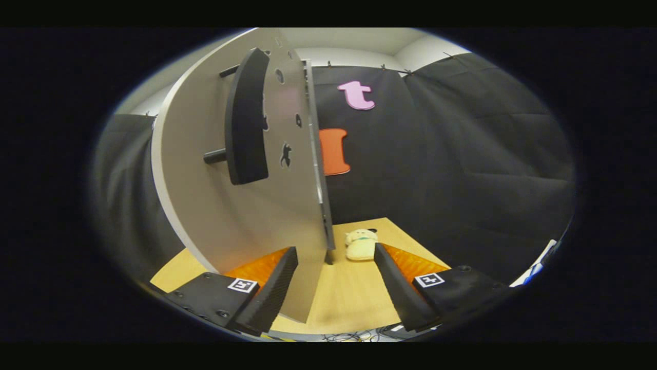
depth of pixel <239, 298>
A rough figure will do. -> 2 inches.
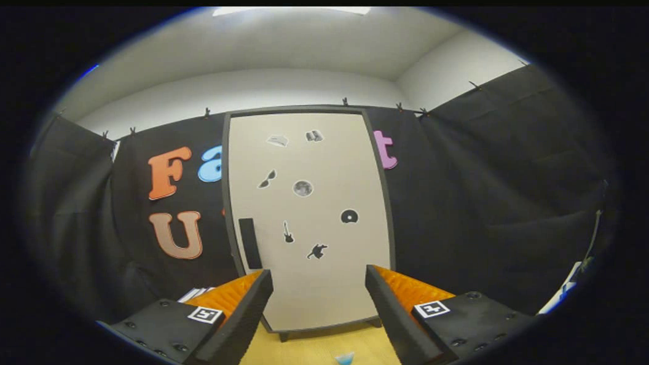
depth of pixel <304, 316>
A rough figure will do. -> 16 inches.
